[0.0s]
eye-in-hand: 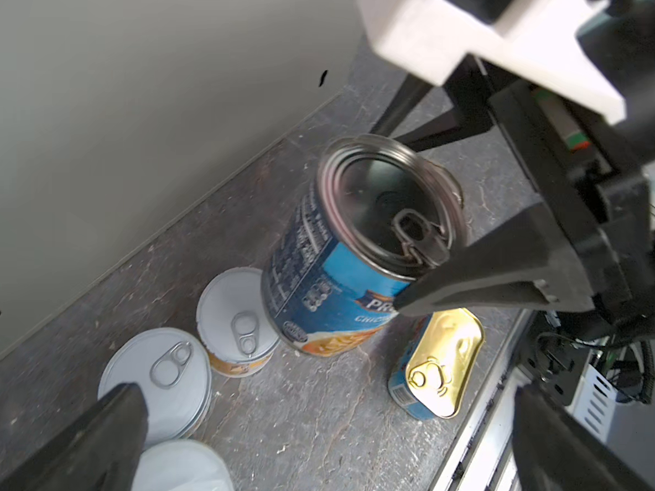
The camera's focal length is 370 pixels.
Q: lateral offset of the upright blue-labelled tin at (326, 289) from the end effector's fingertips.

right by 3mm

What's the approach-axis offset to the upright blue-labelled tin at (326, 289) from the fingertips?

82mm

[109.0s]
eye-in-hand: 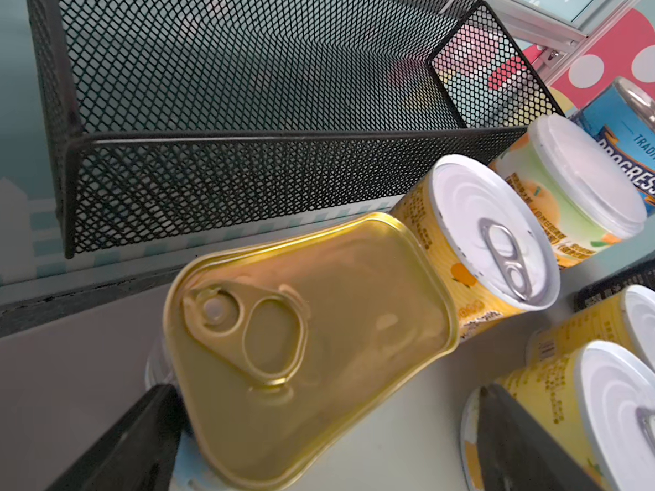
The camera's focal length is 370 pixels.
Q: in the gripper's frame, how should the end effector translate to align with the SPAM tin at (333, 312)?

right by 4mm / up by 5mm

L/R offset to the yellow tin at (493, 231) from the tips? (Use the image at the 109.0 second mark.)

right by 77mm

